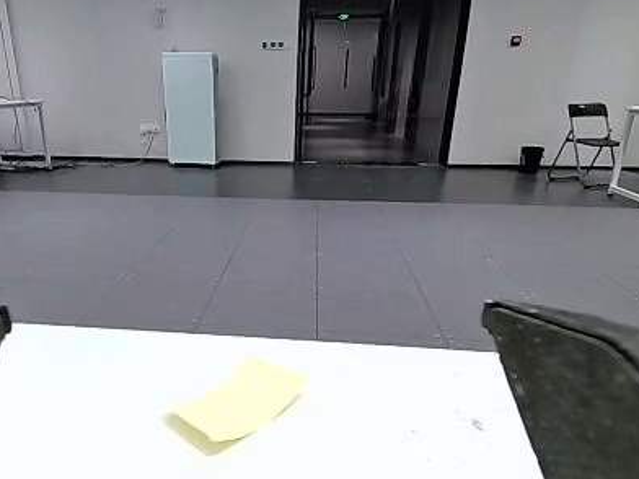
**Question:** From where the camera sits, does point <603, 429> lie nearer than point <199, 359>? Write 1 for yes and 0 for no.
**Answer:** 1

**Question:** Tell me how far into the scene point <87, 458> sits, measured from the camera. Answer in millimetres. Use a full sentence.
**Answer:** The camera is separated from point <87, 458> by 255 millimetres.

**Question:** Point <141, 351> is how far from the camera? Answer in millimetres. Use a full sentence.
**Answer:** The distance from the camera to point <141, 351> is 374 millimetres.

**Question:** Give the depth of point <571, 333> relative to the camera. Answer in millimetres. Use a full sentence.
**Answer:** Point <571, 333> lies at roughly 75 millimetres from the camera.

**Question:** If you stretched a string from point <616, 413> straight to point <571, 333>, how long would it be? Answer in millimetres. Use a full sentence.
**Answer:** From point <616, 413> to point <571, 333> it is 13 millimetres.

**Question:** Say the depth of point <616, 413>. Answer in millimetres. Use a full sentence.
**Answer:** The scene depth at point <616, 413> is 66 millimetres.

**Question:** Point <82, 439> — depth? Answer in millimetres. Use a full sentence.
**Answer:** The z-distance from the camera to point <82, 439> is 270 millimetres.

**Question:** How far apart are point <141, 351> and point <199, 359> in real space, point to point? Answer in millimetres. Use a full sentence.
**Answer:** Taking depth into account, point <141, 351> and point <199, 359> are 51 millimetres apart.

